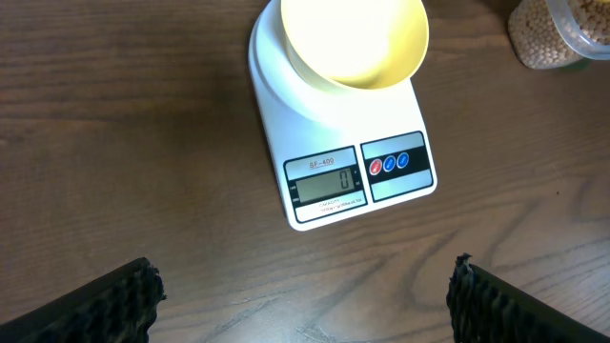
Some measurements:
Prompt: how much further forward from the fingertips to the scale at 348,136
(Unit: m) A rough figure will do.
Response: 0.19

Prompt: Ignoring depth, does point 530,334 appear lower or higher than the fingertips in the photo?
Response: lower

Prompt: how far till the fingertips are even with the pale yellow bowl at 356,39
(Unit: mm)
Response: 229

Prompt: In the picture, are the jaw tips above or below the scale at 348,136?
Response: below

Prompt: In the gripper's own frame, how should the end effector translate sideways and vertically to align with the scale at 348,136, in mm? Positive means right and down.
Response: (37, 22)

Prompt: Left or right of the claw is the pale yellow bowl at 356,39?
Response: right

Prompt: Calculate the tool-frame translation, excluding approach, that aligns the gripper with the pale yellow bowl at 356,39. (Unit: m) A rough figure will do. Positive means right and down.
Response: (0.04, -0.06)

